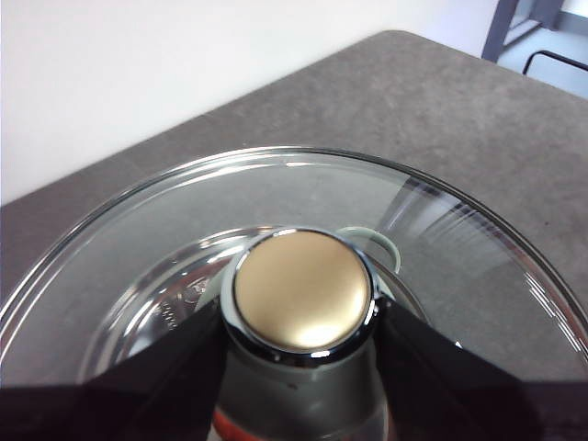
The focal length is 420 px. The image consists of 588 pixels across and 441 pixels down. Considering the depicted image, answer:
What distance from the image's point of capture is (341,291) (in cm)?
10.8

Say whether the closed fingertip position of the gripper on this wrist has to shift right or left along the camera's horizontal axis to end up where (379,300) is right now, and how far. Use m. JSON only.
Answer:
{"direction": "right", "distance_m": 0.023}

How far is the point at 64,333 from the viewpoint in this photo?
19.4 cm

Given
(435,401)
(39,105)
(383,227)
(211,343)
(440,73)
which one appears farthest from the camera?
(440,73)

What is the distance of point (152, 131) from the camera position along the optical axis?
69.8 cm

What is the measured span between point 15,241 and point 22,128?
0.488 feet

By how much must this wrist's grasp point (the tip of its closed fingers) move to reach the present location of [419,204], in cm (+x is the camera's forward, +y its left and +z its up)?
(9.3, -6.4, 3.6)

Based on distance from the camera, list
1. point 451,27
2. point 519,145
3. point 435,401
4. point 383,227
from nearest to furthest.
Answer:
point 435,401 → point 383,227 → point 519,145 → point 451,27

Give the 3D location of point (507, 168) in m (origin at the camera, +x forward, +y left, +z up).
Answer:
(0.631, -0.311, 0.079)

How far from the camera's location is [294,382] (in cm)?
10.4

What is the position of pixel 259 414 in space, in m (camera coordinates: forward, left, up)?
(0.112, 0.011, -0.052)

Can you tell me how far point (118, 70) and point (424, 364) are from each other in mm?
636

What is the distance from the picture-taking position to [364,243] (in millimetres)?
298

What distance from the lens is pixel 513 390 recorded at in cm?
6.0

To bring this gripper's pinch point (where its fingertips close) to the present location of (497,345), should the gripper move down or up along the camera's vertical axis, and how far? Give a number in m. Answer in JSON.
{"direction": "down", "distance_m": 0.103}

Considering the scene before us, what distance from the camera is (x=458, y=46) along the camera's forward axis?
1318 mm

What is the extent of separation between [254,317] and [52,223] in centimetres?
56.3

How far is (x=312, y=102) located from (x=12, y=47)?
45.8cm

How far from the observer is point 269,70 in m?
0.81

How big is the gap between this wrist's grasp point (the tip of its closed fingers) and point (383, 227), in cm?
17.6

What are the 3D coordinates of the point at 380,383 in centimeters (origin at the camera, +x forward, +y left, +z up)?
(11.9, -2.3, -4.6)

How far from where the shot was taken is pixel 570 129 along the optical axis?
2.291ft

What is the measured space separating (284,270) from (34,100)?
0.57 meters

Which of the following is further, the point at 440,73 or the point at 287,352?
the point at 440,73

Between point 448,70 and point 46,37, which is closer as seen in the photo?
point 46,37

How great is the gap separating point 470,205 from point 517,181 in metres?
0.47

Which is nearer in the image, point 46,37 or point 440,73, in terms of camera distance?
point 46,37
